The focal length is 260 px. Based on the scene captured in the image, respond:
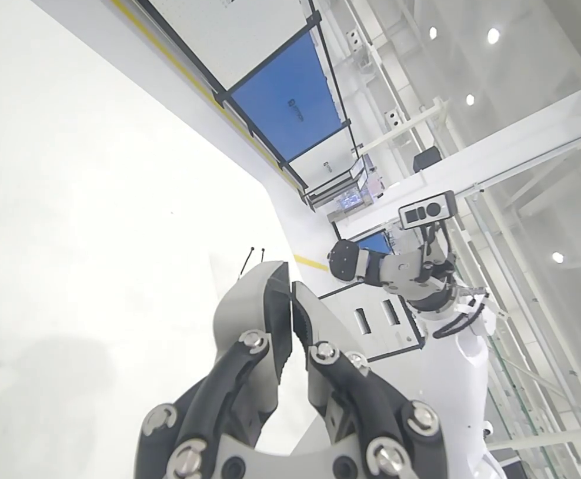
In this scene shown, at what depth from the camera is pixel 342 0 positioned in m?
4.405

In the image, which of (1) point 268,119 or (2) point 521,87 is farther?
(2) point 521,87

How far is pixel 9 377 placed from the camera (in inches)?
5.60

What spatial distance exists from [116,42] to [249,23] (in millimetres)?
751

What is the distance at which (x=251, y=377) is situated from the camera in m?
0.080

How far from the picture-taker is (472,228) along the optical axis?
14.506ft

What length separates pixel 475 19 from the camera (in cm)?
366.0

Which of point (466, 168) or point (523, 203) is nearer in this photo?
point (466, 168)

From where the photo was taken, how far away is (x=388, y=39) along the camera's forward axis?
4572mm

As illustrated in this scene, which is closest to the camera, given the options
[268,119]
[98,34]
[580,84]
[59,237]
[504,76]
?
[59,237]

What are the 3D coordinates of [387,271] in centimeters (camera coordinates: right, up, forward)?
(12.2, -4.3, 33.3)

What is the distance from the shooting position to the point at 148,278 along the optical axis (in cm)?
26.8

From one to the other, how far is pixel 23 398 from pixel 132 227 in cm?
17.2

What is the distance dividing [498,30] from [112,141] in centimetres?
469.9

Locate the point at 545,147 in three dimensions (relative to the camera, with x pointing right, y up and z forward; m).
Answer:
(2.485, 0.871, 2.762)

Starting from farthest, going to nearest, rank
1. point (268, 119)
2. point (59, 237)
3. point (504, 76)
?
point (504, 76)
point (268, 119)
point (59, 237)

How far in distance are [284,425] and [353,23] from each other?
5.484 m

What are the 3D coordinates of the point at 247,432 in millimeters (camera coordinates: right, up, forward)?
(-13, -60, 74)

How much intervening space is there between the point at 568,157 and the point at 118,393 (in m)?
4.629

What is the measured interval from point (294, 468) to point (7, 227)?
0.240 m

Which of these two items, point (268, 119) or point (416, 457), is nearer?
point (416, 457)

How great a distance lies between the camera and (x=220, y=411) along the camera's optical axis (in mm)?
63

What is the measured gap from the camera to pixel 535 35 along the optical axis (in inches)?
124.37
